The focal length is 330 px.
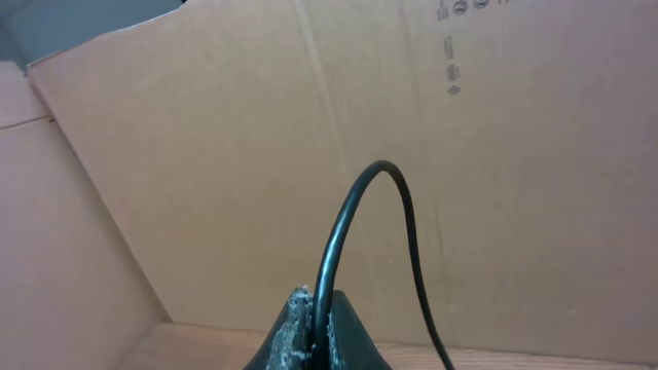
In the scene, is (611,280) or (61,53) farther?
(61,53)

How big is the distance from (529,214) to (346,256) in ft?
1.076

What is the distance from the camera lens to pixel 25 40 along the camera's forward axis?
72.4 cm

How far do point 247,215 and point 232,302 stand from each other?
0.974 ft

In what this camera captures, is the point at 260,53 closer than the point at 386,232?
Yes

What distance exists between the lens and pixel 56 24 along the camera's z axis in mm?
677

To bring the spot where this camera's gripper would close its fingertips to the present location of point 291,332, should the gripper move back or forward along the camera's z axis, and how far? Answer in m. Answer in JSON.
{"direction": "back", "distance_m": 0.028}

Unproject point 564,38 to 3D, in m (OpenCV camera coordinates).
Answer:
(0.284, -0.172, 0.394)

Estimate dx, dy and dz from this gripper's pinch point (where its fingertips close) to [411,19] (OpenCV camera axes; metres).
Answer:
(0.112, -0.250, 0.340)

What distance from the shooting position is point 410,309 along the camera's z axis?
673 millimetres

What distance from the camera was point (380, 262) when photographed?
0.645 meters

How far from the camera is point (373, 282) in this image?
672mm

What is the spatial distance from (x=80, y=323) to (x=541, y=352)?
1066 millimetres

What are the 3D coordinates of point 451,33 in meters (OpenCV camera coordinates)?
(0.162, -0.194, 0.429)

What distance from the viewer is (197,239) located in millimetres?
790

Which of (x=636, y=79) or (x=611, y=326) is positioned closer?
(x=636, y=79)

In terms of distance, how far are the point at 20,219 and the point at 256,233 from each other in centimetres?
54.3

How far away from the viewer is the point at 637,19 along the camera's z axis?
0.365 m

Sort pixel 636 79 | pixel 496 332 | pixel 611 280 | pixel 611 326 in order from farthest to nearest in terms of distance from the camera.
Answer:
pixel 496 332
pixel 611 326
pixel 611 280
pixel 636 79

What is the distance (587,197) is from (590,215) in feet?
0.100

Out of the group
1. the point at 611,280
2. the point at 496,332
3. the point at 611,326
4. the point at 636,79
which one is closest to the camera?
the point at 636,79

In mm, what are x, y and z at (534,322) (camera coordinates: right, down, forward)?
(374, 250, 594)

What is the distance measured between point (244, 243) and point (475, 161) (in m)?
0.502

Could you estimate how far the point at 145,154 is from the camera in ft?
2.361

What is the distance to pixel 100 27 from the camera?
640mm

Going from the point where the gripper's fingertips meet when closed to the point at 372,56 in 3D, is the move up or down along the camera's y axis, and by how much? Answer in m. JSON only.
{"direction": "up", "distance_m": 0.216}

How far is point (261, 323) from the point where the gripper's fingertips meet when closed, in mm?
843
